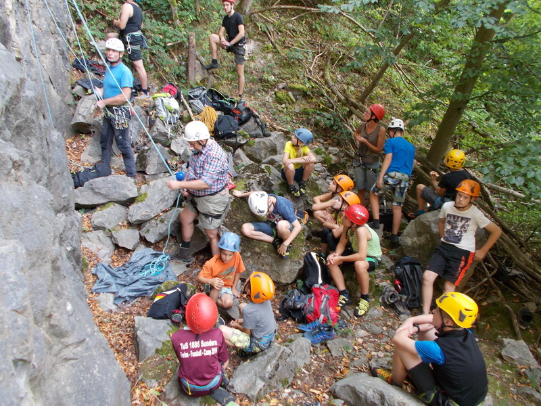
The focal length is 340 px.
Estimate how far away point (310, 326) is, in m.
4.691
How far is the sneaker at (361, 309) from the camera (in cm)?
497.7
